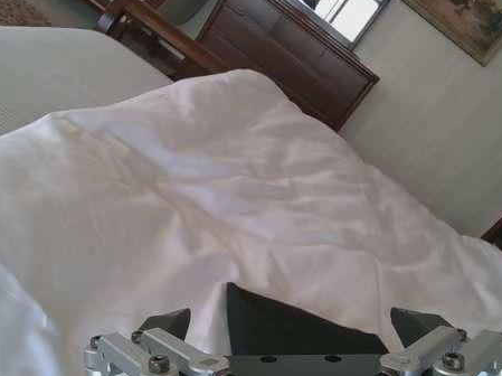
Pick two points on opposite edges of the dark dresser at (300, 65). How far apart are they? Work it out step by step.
True size ≈ 111.9 cm
Edges: (218, 4), (355, 106)
Size in pixels = √((355 - 218)² + (106 - 4)²) = 171 px
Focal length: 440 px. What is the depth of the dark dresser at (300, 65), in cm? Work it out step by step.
Depth = focal length · true size / size in pixels = 440 · 111.9 / 171 = 287.9 cm
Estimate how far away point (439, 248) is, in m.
1.17
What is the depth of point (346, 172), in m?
1.12
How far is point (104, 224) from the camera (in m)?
0.37
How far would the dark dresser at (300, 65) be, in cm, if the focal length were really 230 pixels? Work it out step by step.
Depth = focal length · true size / size in pixels = 230 · 111.9 / 171 = 150.5 cm
